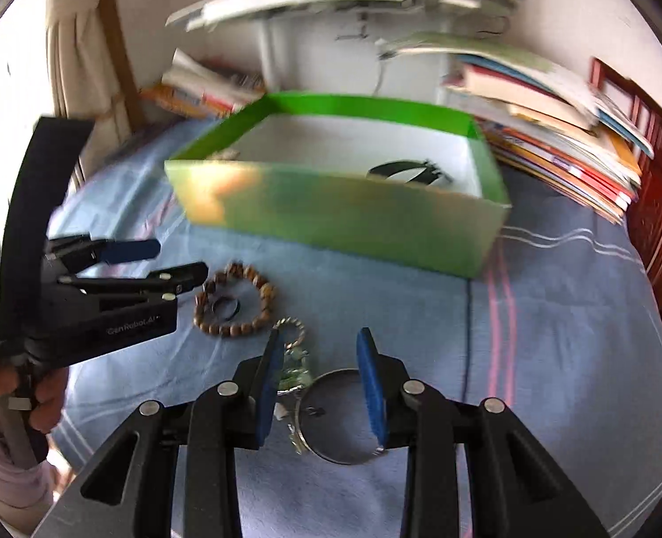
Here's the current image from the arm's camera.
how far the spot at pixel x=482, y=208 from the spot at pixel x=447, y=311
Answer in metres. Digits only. 0.08
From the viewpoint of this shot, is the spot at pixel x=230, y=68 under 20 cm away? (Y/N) N.
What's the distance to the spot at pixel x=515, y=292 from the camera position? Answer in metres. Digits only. 0.18
